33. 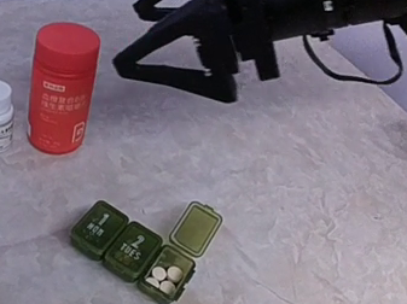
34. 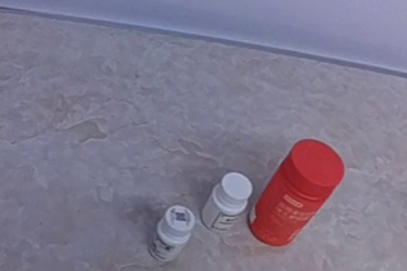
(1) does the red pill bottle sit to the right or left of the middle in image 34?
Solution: right
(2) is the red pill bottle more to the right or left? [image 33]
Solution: left
